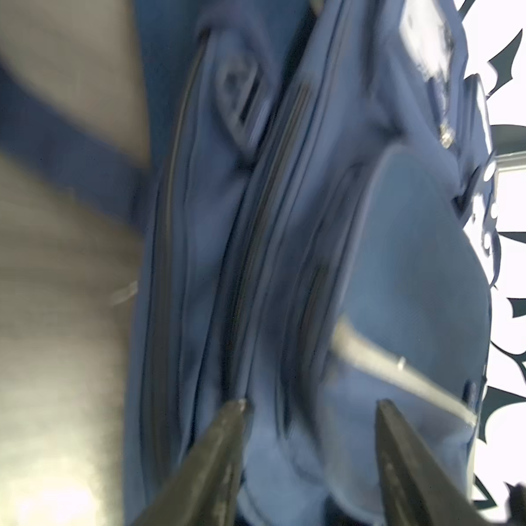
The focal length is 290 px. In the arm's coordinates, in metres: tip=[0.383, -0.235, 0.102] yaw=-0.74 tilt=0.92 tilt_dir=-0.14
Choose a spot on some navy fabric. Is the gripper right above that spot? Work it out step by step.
Navy fabric: pixel (57, 147)
Where the gripper would land: (180, 358)
Offset right in the picture: about -0.050 m
Offset up in the picture: about 0.089 m
Picture right, in the arm's axes = (cos(yaw), sin(yaw)) = (cos(-0.74), sin(-0.74)) = (0.738, -0.674)
Picture up, in the arm's axes = (-sin(yaw), cos(yaw)) = (0.674, 0.738)
Move = offset right * picture right + offset up * picture up = -0.050 * (0.738, -0.674) + 0.089 * (0.674, 0.738) = (0.023, 0.099) m
New position = tip + move = (0.383, -0.235) + (0.023, 0.099) = (0.406, -0.136) m
Length of the move = sqrt(0.023^2 + 0.099^2) = 0.102 m
Lined up (within 0.02 m)? 0.102 >= 0.02, so no
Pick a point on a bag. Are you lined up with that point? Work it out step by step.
Bag: pixel (367, 222)
Where the gripper would land: (180, 358)
Offset right in the picture: about 0.040 m
Offset up in the picture: about 0.063 m
Picture right, in the arm's axes = (cos(yaw), sin(yaw)) = (cos(-0.74), sin(-0.74)) = (0.738, -0.674)
Picture up, in the arm's axes = (-sin(yaw), cos(yaw)) = (0.674, 0.738)
Move = offset right * picture right + offset up * picture up = 0.040 * (0.738, -0.674) + 0.063 * (0.674, 0.738) = (0.072, 0.020) m
New position = tip + move = (0.383, -0.235) + (0.072, 0.020) = (0.455, -0.215) m
Length of the move = sqrt(0.072^2 + 0.020^2) = 0.075 m
Lined up (within 0.02 m)? 0.075 >= 0.02, so no
